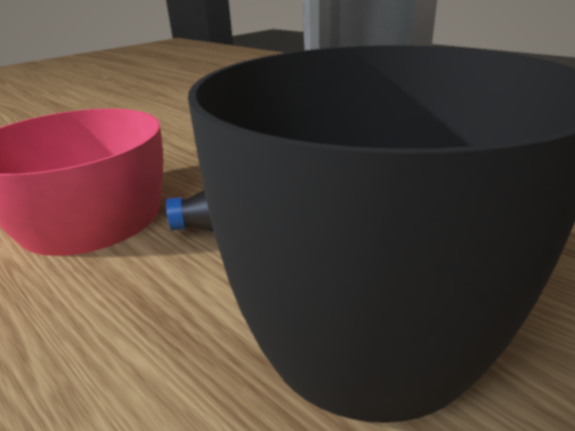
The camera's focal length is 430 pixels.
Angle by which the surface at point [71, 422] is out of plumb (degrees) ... 90
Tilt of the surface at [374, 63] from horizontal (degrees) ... 90
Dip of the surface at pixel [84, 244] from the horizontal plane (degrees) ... 70
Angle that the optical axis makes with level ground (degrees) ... 30
